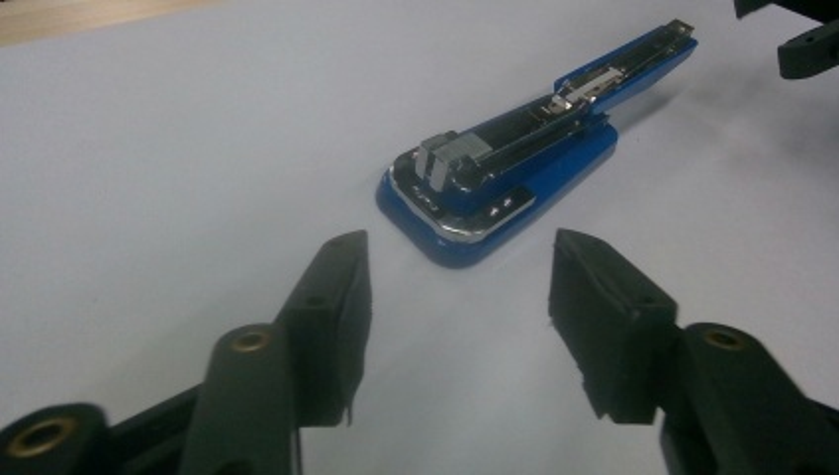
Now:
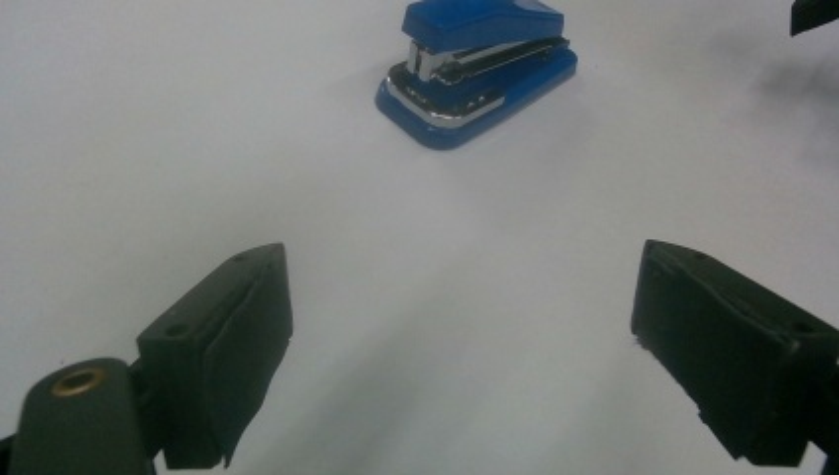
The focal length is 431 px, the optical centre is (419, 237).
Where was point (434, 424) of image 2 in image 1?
out of view
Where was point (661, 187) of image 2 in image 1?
[730, 313]
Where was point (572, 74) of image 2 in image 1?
[612, 153]
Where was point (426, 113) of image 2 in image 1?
[438, 226]
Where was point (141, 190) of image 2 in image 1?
[72, 341]
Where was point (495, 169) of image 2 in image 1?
[524, 294]
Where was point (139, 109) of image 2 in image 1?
[86, 216]
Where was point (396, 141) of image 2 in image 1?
[401, 256]
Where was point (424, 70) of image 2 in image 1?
[437, 176]
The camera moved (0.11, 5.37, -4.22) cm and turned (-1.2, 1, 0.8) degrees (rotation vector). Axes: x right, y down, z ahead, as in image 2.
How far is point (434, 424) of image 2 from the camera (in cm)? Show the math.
Match in image 1: out of view, so can't triangulate
Estimated depth ≈ 14.1 cm
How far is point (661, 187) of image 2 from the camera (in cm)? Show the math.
Match in image 1: (730, 313)
Lens distortion: small
Corrected for the turn = (730, 313) rotated by (1.2, -1, -0.8) degrees = (719, 299)
Parallax in y = 299 − 187 = 112 px
Pixels from centre = 299 − 237 = 62 px
Depth = (focal length × move down − pixels from centre × move ahead) / parallax = (431 × 5.37 − 62 × (-4.22)) / 112 = (2314.47 − (-261.64)) / 112 = 2576.11 / 112 = 23.0 cm
